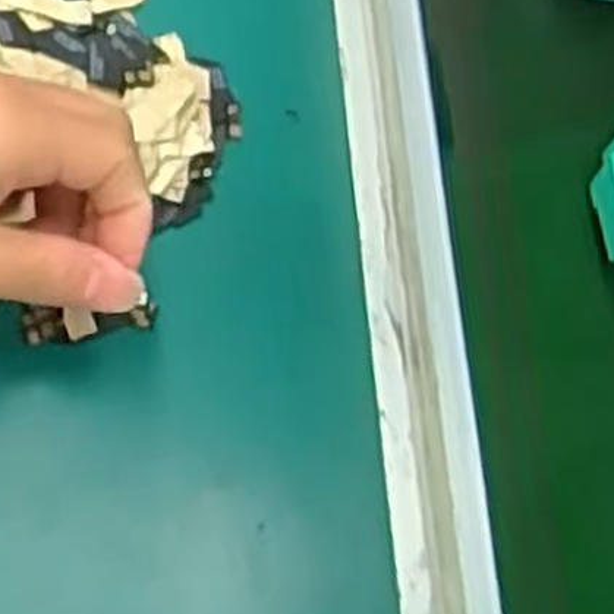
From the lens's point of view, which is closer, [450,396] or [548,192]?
[450,396]

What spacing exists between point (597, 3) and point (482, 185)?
0.099m

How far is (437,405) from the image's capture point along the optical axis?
1.382 feet

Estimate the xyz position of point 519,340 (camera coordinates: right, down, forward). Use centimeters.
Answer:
(8.4, 1.3, 46.2)

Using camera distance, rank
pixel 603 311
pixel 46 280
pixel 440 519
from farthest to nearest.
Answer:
pixel 603 311
pixel 440 519
pixel 46 280

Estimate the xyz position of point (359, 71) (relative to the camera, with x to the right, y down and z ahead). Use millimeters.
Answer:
(21, -95, 475)

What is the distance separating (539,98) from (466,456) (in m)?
0.163

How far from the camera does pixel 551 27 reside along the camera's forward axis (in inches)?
19.69

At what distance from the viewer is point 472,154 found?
485mm

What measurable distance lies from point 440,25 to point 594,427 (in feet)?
0.589

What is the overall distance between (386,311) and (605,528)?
0.115m

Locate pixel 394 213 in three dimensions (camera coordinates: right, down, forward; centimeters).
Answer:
(3.4, -3.7, 45.8)

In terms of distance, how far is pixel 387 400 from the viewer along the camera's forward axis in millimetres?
424

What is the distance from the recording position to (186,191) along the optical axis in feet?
1.428

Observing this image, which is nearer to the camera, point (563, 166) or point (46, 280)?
point (46, 280)

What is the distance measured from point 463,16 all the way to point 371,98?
0.060m

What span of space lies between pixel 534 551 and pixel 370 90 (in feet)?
0.632

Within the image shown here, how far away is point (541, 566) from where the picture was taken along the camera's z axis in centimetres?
43.4

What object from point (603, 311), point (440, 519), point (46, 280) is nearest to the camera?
point (46, 280)

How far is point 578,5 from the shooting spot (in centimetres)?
50.6

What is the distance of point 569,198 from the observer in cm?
47.9

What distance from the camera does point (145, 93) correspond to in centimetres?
44.2

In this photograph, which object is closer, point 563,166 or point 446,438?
point 446,438
